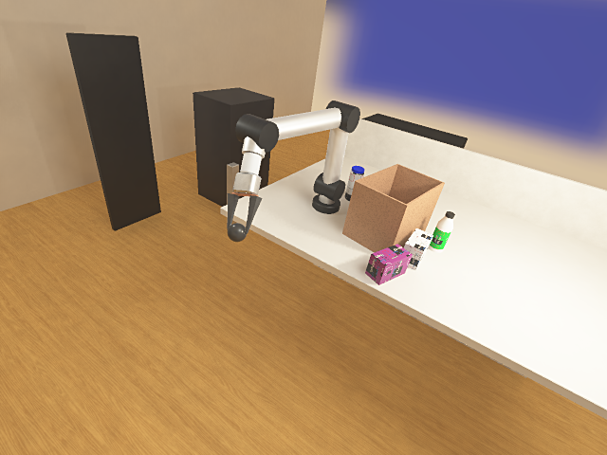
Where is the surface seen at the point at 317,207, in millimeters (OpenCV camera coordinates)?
(56, -84, 1314)

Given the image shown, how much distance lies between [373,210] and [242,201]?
1.776 ft

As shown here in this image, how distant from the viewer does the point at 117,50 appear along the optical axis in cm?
194.5

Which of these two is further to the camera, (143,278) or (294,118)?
(143,278)

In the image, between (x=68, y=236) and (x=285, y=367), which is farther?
(x=68, y=236)

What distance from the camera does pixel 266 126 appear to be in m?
0.93

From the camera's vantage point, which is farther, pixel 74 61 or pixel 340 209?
pixel 74 61

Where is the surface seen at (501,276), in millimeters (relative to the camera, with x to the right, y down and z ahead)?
(689, 170, 1117)

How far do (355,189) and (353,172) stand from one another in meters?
0.29

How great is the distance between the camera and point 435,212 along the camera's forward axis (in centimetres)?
145.5

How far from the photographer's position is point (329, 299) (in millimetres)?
2133

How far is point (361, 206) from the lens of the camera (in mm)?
1104

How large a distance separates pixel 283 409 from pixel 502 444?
1038 millimetres

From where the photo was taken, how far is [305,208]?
133.6 centimetres

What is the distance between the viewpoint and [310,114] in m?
1.05

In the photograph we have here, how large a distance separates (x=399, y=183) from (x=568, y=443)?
1.52m

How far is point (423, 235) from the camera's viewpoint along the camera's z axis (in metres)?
1.11
